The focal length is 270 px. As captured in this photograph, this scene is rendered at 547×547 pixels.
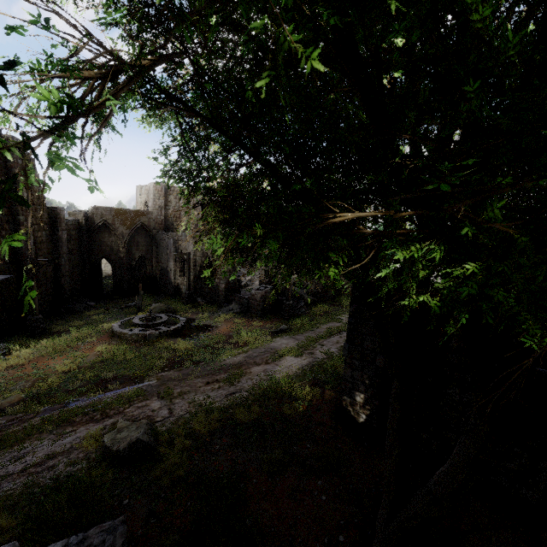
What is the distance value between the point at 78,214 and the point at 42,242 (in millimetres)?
7182

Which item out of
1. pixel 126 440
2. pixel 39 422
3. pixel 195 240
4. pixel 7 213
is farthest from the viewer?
pixel 195 240

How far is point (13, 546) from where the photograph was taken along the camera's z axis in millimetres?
3664

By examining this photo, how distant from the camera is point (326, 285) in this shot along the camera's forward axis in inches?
84.4

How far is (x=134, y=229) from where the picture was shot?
105 feet

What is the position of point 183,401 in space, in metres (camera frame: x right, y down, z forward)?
(-3.28, 4.65, 9.95)

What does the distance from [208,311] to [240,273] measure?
14.0 m

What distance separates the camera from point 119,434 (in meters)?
8.01

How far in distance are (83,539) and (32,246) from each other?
21.1 meters

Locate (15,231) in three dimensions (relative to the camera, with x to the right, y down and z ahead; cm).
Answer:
(-1700, -279, 1805)

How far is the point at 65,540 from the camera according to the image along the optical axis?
4.74 m

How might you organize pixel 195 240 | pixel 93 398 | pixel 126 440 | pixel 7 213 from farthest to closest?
pixel 195 240, pixel 7 213, pixel 93 398, pixel 126 440

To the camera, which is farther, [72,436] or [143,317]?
[143,317]

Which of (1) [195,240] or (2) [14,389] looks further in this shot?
(1) [195,240]

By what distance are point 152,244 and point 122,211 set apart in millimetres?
5031

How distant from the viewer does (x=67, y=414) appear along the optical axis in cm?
904

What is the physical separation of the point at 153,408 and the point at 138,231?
27.6 metres

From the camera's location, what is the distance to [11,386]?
1077cm

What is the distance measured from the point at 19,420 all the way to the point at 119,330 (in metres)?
7.22

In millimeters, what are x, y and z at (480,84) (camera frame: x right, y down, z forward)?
(1433, -1309, 1891)

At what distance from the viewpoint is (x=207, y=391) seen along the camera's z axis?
34.7 ft

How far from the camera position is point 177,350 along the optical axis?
14.1m

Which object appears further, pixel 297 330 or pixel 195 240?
pixel 195 240
